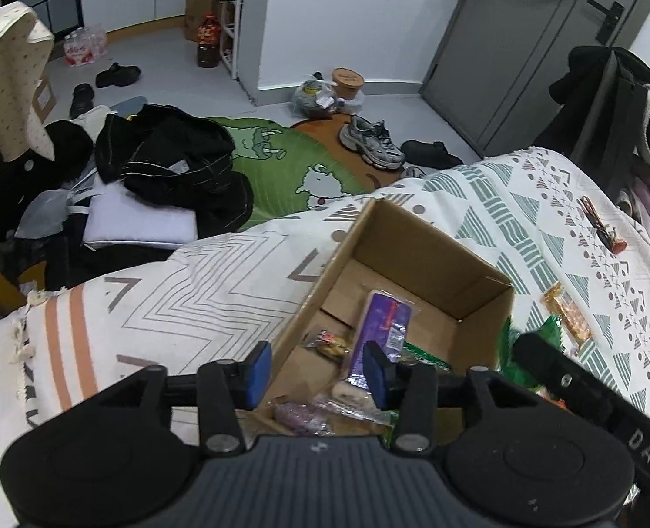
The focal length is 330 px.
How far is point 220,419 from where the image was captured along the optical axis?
2.60 inches

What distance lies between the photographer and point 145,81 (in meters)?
1.140

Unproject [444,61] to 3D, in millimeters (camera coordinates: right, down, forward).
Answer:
(592, -999, 1286)

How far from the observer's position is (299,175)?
981 mm

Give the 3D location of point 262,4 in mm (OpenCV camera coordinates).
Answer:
(-207, -885, 823)

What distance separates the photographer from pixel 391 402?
9.5cm

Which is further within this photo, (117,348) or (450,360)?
(450,360)

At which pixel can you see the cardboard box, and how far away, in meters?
(430, 259), 0.284 meters

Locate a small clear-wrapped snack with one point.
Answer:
(330, 344)

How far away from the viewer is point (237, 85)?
47.81 inches

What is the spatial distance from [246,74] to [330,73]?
0.343 meters

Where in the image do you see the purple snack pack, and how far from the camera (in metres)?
(380,329), 0.265 metres

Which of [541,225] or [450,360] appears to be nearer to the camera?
[450,360]

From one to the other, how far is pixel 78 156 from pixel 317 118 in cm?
87.3

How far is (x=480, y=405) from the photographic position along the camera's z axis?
0.070 m

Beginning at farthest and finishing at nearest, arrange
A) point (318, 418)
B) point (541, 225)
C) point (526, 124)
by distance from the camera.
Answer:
point (526, 124) > point (541, 225) > point (318, 418)

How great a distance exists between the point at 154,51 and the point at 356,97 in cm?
115.4

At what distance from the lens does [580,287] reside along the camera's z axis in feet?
1.301

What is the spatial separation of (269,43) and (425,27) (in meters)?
0.732

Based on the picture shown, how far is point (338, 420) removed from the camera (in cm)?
24.8
